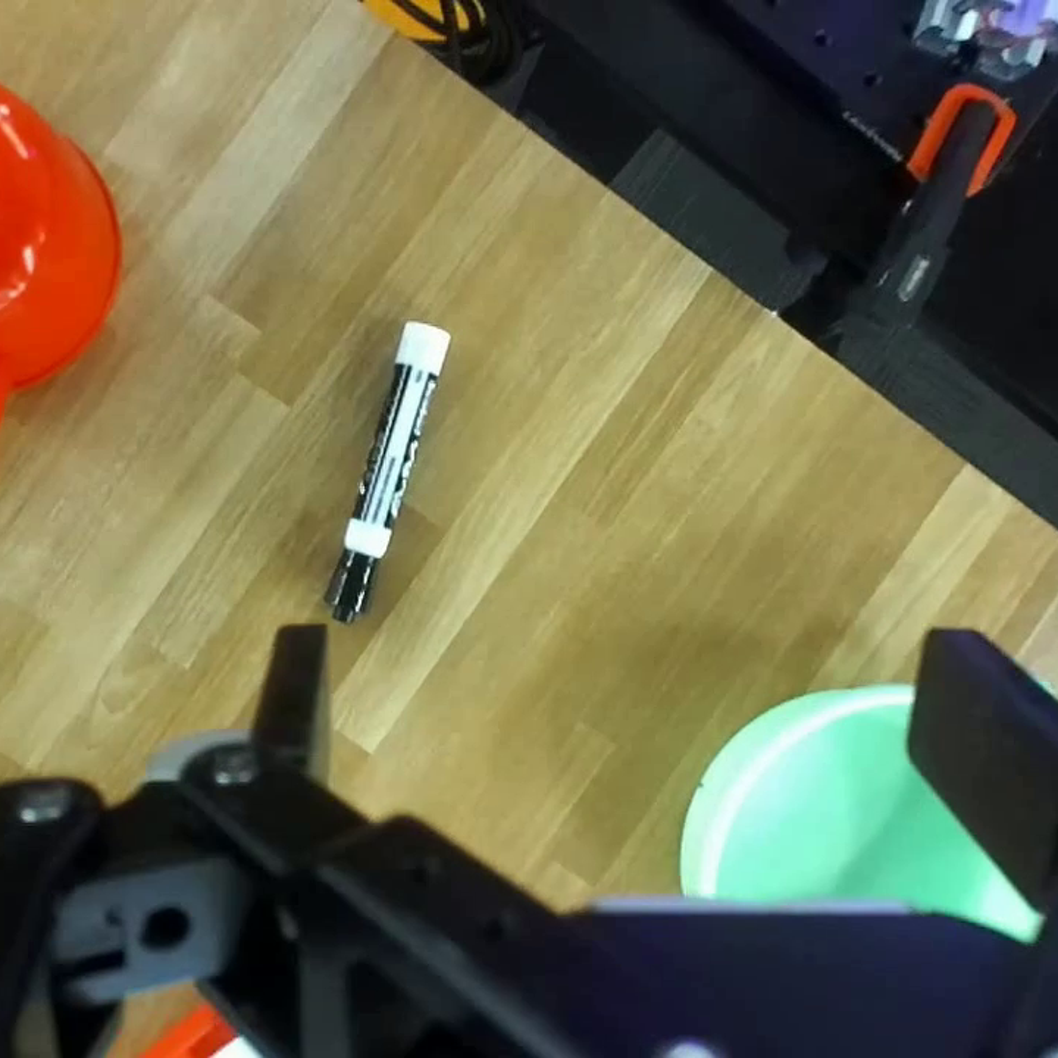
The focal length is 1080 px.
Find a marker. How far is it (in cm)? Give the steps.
Position in the image: (385, 465)
Edges: (344, 622), (429, 325)
Size in pixels = √((429 − 344)² + (622 − 325)²) = 309 px
Physical size ≈ 12.1 cm
Depth = focal length × physical size / size in pixels = 1080 × 12.1 / 309 = 42.3 cm
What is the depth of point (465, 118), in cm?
43.9
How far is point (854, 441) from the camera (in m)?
0.455
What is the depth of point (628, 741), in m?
0.450
